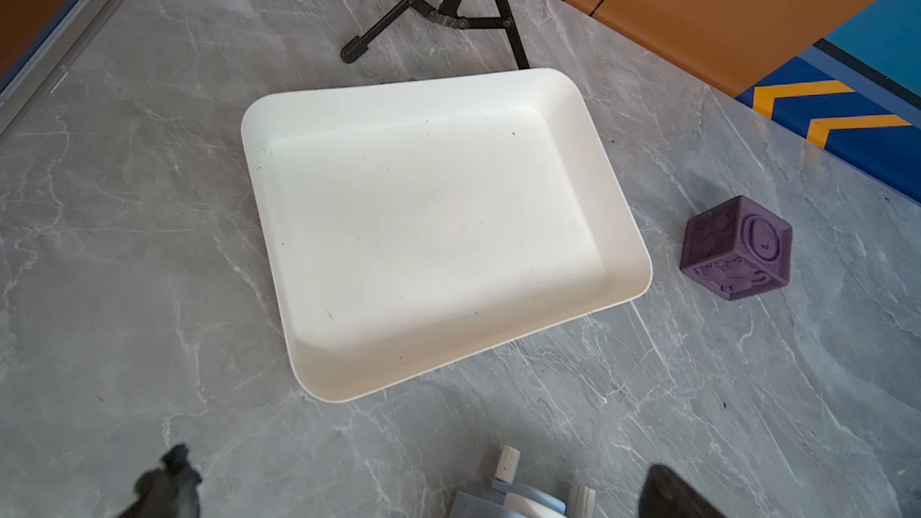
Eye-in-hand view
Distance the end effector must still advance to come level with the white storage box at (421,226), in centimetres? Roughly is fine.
approx. 25 centimetres
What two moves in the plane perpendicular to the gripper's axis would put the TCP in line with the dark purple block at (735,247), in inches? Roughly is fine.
right by 10 inches; down by 3 inches
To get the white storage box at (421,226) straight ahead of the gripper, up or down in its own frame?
down
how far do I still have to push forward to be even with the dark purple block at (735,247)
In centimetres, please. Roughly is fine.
approx. 26 centimetres
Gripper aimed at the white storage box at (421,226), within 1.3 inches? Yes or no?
no
